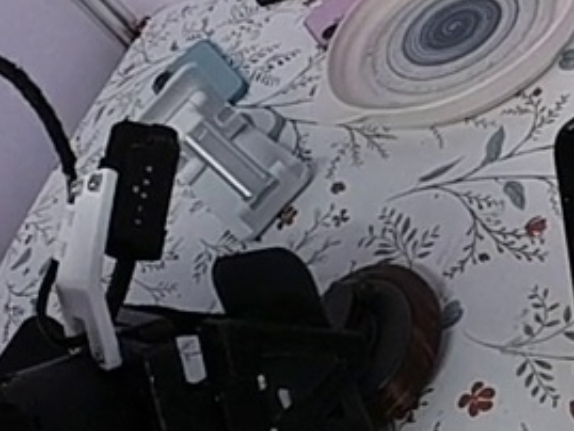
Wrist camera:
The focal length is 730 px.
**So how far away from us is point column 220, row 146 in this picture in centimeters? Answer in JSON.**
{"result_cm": 47.3}

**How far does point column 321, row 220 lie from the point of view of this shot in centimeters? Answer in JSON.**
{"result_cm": 44.5}

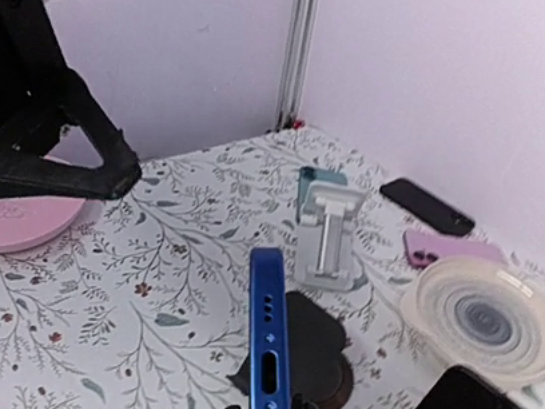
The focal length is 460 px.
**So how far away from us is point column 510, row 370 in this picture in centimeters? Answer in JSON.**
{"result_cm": 39.7}

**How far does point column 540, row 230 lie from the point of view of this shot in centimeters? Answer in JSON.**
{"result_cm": 55.3}

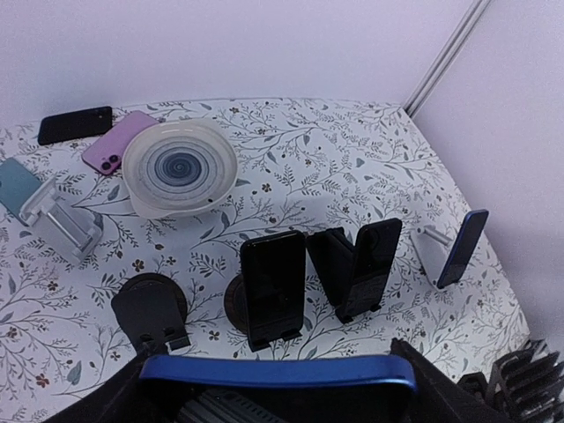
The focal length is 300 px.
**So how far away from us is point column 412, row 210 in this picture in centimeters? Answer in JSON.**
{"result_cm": 56.3}

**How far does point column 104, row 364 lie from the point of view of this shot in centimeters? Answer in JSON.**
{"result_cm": 28.5}

